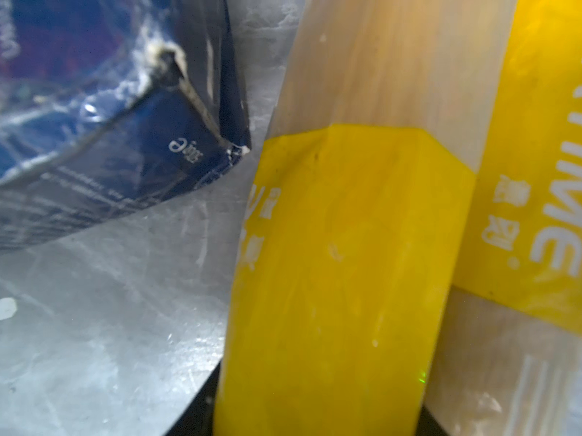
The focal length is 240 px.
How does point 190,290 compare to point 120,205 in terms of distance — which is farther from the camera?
point 190,290

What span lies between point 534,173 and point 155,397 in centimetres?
16.6

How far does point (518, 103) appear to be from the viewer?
0.080 m

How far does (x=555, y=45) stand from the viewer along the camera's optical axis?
7.8cm

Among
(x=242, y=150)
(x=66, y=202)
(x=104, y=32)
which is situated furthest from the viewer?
(x=242, y=150)

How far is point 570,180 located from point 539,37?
4.8 centimetres

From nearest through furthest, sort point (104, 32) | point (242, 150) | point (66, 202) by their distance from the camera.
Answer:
point (104, 32) → point (66, 202) → point (242, 150)

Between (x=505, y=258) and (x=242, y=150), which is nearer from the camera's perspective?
(x=505, y=258)

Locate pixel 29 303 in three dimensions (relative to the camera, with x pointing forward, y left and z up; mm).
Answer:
(111, 112, -34)

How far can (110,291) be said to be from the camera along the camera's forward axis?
0.111 meters

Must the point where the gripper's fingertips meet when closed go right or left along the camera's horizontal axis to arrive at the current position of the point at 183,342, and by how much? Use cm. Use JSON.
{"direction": "left", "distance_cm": 4.9}

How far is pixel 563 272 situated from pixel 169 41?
0.412 feet

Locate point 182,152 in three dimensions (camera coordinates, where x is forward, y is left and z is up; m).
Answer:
(0.076, 0.033, 0.019)

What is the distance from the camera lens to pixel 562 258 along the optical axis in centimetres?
7.6

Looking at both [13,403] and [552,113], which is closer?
[552,113]

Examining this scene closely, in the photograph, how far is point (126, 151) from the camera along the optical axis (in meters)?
0.063

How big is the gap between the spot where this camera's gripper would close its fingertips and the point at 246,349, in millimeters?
44

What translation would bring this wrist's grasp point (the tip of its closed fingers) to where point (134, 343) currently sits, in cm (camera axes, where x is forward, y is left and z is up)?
(1.4, 7.1, -0.3)

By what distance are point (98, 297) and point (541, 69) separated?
0.191 m

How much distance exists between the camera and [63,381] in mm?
110

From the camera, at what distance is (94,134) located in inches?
2.13

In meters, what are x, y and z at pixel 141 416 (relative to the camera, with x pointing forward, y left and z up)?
(0.109, 0.063, -0.078)

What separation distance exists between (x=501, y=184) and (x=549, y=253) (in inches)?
1.01

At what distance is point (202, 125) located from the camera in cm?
7.2

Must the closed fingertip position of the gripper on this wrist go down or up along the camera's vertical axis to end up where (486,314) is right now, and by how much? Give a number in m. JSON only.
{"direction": "up", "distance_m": 0.017}

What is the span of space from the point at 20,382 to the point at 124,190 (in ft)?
0.332

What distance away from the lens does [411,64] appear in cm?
6.5
